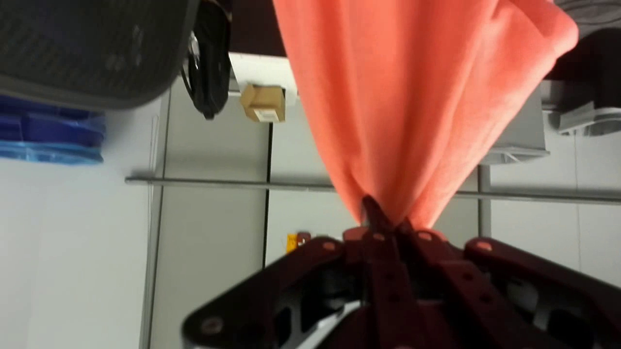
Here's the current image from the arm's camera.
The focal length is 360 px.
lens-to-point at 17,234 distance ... 2.2 m
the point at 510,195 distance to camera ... 2.2 m
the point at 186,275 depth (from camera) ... 2.3 m
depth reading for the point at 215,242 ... 2.3 m
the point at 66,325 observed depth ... 2.2 m
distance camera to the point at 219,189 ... 2.4 m
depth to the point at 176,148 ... 2.5 m
